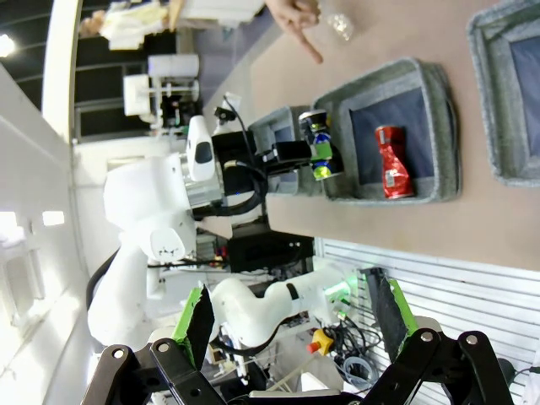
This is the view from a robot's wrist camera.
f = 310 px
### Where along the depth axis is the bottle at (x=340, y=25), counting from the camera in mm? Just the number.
599

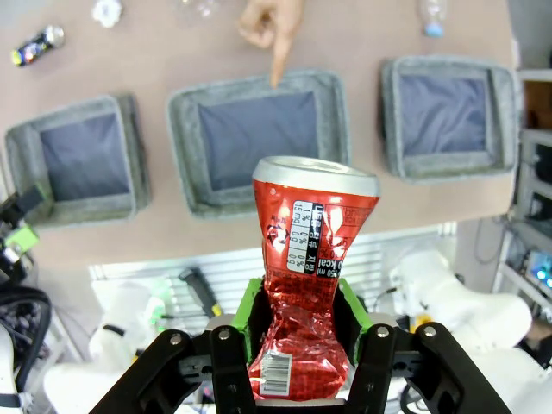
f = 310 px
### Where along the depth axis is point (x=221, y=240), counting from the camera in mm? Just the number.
630

